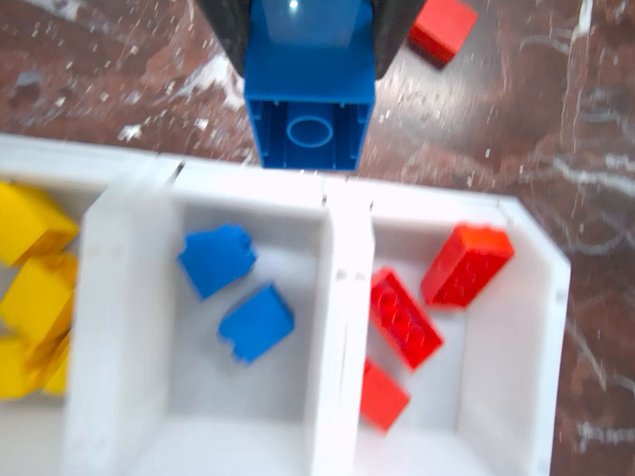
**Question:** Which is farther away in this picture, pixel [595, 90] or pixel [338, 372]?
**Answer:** pixel [595, 90]

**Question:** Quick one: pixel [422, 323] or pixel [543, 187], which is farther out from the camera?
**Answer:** pixel [543, 187]

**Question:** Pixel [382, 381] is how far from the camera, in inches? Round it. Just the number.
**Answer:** 9

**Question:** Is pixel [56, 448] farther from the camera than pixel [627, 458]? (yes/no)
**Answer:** no

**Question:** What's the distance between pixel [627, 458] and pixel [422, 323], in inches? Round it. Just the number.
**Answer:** 9

